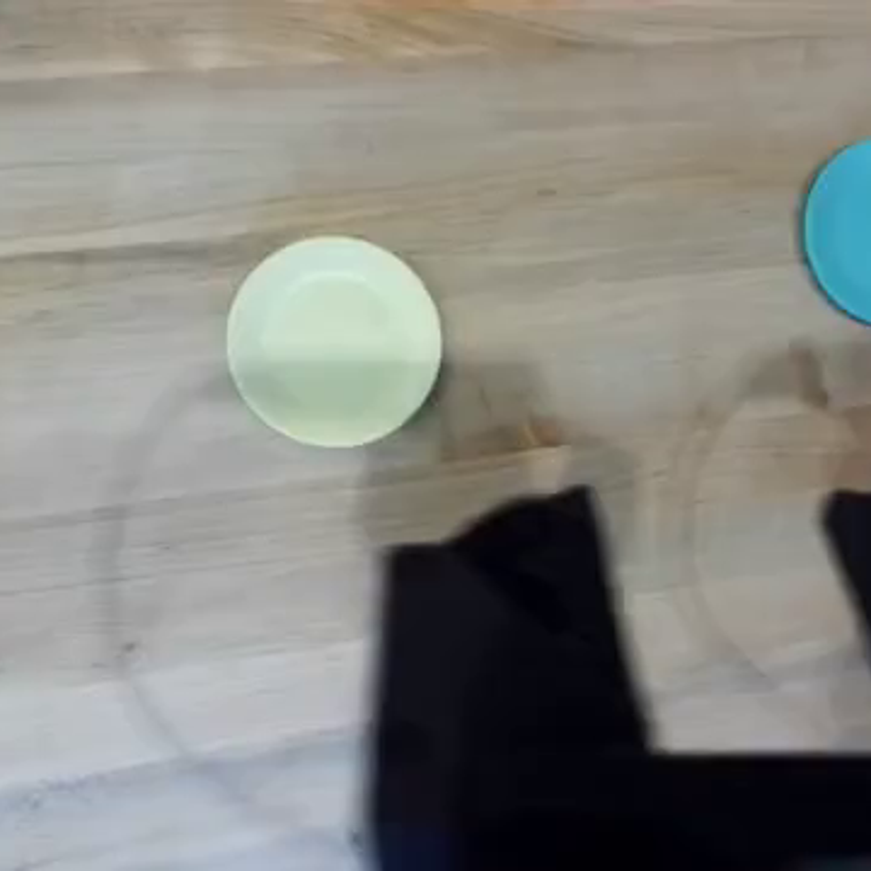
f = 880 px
<question>Before the grasp: does the cream-yellow plate fit within a 240 mm grip aperture? Answer yes or no.</question>
<answer>Yes</answer>
